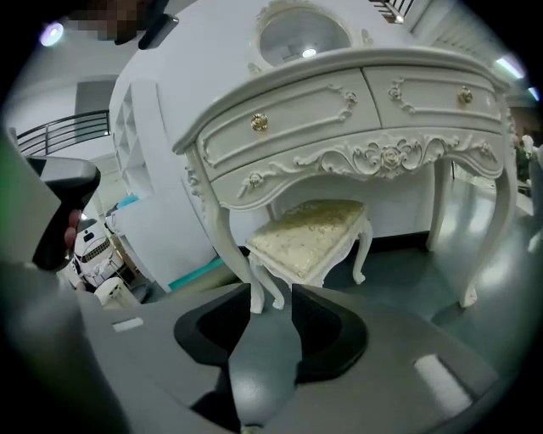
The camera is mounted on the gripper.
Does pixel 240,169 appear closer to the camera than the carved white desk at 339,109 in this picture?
no
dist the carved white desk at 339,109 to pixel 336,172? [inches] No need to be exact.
about 4 inches
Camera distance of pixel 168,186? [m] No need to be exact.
about 0.82 metres
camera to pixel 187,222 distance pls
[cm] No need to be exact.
about 95 centimetres
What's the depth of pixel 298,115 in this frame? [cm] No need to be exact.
about 18 centimetres
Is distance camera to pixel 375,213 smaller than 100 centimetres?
yes
